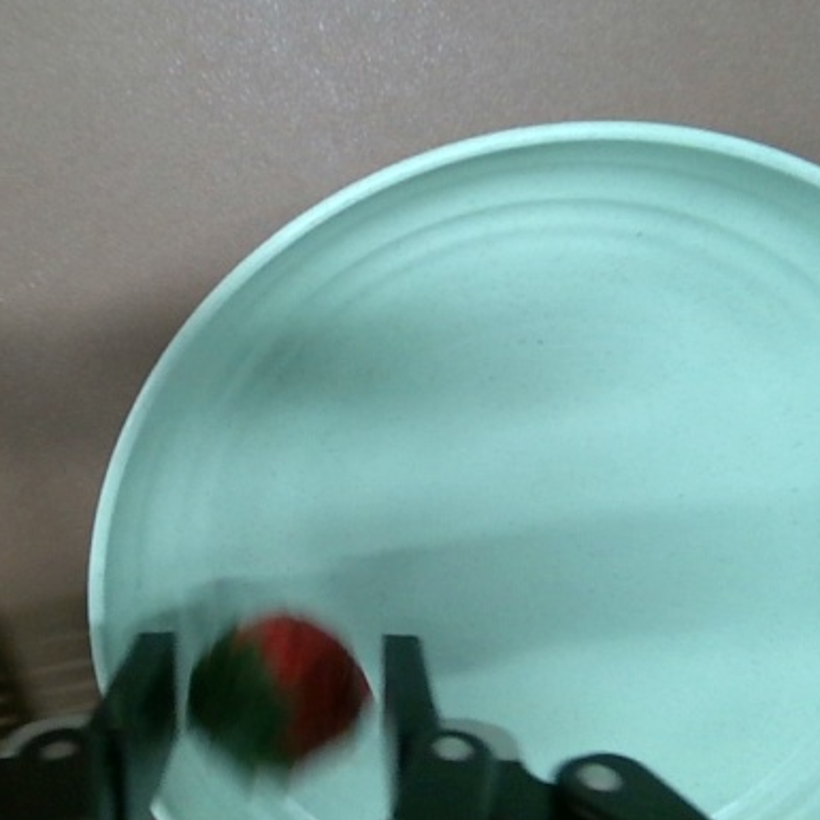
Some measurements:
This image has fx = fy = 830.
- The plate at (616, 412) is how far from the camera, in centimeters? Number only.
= 17.9
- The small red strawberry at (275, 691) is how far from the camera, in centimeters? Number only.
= 15.3
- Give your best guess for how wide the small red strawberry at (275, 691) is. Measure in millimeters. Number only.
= 28
